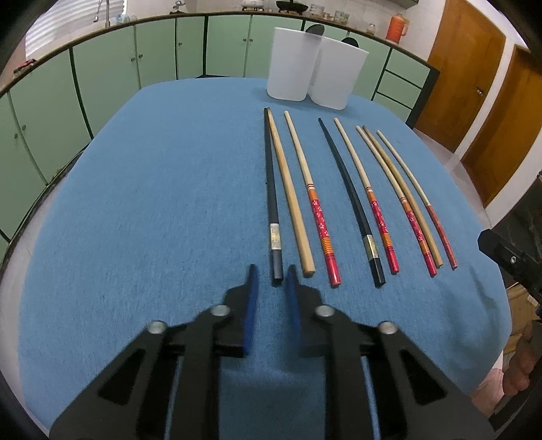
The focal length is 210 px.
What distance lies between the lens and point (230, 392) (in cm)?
8.2

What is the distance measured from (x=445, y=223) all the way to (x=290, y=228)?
20.0 cm

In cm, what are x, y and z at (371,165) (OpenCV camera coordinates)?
(11.7, -6.8, 22.1)

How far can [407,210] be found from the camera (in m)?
0.18

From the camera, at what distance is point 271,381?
0.09 m

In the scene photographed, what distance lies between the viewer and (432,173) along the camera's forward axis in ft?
0.83

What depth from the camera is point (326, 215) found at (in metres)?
0.16

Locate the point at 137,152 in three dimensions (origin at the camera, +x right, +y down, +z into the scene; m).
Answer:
(-0.147, -0.075, 0.182)

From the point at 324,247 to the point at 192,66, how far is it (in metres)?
2.17

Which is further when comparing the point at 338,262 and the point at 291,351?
the point at 338,262

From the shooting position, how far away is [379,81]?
1285 millimetres

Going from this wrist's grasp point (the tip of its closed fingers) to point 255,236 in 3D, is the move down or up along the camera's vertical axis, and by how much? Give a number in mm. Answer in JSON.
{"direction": "up", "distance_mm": 25}

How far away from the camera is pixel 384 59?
3.642ft

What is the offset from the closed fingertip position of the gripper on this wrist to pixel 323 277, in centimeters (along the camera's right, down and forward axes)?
(3.4, 0.2, 0.1)

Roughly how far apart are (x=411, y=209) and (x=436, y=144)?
102.67 inches

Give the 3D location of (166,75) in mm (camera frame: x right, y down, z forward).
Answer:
(-878, -1218, 1240)

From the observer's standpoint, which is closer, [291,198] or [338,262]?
[338,262]

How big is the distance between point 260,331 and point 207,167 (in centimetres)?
14.3

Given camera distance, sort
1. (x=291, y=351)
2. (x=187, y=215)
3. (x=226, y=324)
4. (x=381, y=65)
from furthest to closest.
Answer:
(x=381, y=65) > (x=187, y=215) > (x=291, y=351) > (x=226, y=324)

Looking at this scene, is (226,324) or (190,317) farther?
(190,317)

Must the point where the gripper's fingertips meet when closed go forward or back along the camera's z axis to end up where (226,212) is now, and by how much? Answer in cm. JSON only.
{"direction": "forward", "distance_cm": 2.2}

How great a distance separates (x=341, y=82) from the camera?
0.875ft

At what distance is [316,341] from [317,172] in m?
0.16

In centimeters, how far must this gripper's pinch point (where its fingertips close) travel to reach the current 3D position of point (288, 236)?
3.2

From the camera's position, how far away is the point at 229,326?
71 mm

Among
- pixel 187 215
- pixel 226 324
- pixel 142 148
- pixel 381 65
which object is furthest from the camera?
pixel 381 65

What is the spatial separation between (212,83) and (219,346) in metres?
0.42
